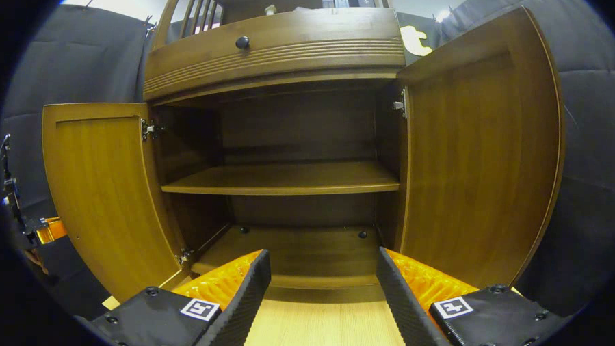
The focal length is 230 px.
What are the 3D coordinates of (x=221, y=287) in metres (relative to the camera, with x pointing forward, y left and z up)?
(0.088, 0.043, -0.064)

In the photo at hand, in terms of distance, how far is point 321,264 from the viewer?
23.9 cm

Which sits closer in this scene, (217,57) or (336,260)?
(217,57)

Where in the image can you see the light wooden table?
[321, 340]

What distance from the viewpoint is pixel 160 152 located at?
0.651ft

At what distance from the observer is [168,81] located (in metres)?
0.15

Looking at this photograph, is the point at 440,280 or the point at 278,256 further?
the point at 278,256

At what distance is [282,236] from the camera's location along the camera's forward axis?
0.32m

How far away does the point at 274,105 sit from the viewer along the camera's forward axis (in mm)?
298

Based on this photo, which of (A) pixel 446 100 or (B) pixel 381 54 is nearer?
(A) pixel 446 100

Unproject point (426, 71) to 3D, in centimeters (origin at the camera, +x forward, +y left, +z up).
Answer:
(9.6, -6.5, 6.4)

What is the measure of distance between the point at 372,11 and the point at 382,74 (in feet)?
0.22

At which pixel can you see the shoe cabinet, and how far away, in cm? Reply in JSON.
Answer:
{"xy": [280, 46], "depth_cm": 13.8}

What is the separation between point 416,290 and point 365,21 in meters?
0.20

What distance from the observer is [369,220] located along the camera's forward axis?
0.32 meters

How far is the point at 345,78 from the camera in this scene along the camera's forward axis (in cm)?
14.5

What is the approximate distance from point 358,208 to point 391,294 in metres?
0.22

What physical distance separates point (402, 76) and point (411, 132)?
0.152 ft

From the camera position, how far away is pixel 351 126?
0.30 metres
